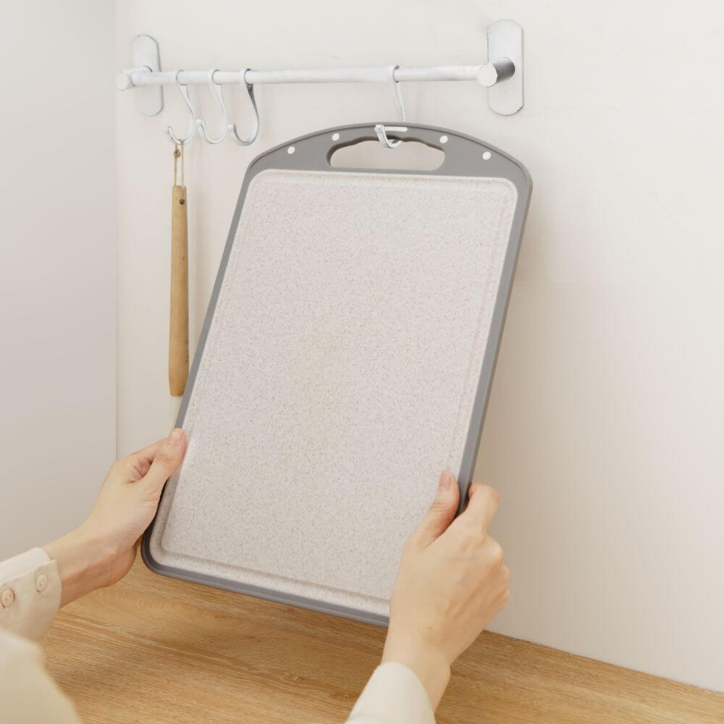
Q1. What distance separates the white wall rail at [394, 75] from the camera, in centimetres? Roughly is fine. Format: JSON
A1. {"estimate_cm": 110}

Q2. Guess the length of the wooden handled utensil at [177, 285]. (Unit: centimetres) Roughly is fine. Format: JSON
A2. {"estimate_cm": 26}

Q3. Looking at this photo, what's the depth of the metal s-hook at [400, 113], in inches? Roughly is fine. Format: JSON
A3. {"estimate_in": 44}

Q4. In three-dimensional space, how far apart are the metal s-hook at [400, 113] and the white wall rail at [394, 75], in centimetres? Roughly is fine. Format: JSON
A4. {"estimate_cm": 4}

